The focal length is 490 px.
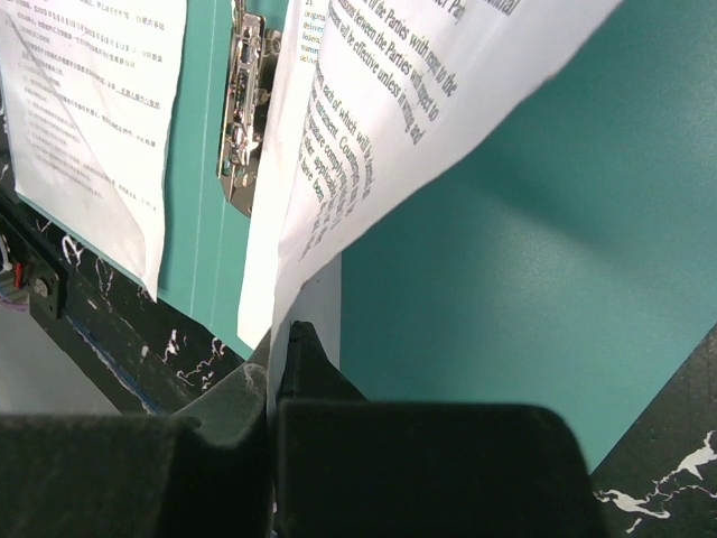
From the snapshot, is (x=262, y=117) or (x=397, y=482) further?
(x=262, y=117)

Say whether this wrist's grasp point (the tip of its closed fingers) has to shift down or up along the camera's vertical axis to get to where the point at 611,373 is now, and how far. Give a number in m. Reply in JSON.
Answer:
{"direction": "down", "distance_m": 0.024}

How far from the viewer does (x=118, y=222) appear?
0.348m

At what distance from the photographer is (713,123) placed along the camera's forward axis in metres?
0.165

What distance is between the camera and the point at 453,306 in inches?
9.24

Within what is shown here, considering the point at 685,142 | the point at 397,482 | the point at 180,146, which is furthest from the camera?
the point at 180,146

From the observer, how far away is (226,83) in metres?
0.240

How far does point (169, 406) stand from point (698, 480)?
37.1 cm

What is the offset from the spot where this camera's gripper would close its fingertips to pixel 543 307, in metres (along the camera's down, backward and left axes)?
(-0.003, -0.066, -0.099)

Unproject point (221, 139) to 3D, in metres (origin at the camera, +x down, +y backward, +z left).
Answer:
(-0.070, -0.256, 0.074)

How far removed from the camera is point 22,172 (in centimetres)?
40.1

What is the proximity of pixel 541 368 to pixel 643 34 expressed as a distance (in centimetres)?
13.4

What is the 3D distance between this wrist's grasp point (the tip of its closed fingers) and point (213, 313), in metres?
0.198

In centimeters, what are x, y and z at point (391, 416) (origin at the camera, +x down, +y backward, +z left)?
(1.0, -3.3, -0.2)

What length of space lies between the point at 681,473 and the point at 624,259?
0.314ft

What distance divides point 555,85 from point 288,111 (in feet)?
0.387

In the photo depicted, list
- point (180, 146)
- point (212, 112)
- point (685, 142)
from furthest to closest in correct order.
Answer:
point (180, 146), point (212, 112), point (685, 142)

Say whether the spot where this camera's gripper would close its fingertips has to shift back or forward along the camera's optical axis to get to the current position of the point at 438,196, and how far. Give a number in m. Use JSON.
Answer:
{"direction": "forward", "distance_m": 0.071}

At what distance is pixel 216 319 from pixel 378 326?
0.419ft

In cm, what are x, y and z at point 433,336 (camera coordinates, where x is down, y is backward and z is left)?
(3.4, -24.7, -3.6)

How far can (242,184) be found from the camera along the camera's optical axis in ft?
0.872

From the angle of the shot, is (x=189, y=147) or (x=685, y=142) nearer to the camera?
(x=685, y=142)

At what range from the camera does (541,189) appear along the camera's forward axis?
0.646 feet

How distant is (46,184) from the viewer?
0.386 meters

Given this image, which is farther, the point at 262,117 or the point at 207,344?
the point at 207,344

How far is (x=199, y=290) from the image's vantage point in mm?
328

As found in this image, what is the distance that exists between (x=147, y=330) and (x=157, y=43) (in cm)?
22.3
